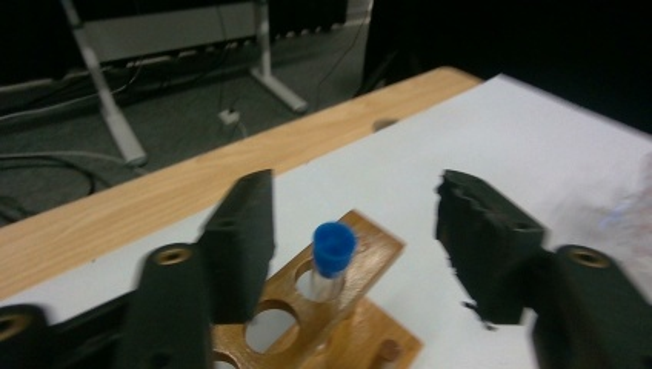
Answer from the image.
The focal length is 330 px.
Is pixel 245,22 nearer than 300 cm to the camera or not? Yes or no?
yes

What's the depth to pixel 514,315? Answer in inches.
3.0

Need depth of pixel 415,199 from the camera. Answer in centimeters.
31.8

